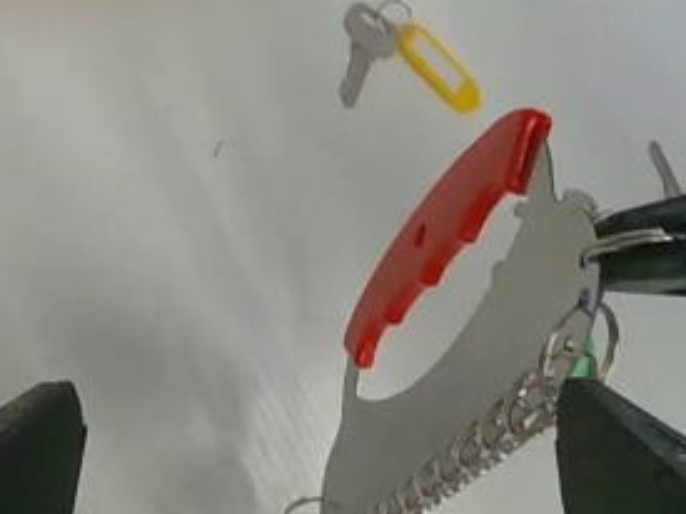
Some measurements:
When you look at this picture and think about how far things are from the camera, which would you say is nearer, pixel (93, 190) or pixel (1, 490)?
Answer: Pixel (1, 490).
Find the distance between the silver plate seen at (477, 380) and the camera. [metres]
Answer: Approximately 0.215m.
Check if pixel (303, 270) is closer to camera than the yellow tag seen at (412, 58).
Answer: Yes.
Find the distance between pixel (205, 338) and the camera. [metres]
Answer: Approximately 0.321m.
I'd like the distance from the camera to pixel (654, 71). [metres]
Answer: Approximately 0.526m.
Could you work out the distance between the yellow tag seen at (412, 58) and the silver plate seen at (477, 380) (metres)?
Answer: Approximately 0.235m.
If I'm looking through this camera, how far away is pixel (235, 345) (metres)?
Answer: Approximately 0.327m.
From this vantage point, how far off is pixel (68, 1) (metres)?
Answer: Approximately 0.336m.
